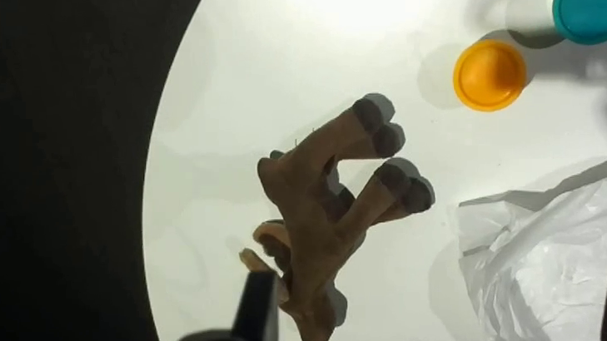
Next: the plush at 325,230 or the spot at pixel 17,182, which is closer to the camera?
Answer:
plush at 325,230
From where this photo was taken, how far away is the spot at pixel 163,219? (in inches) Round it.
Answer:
25
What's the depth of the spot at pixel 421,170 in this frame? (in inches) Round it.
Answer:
21
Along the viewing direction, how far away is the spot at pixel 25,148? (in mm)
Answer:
1626
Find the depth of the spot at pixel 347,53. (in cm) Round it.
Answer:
52
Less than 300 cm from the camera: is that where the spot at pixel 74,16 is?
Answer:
yes
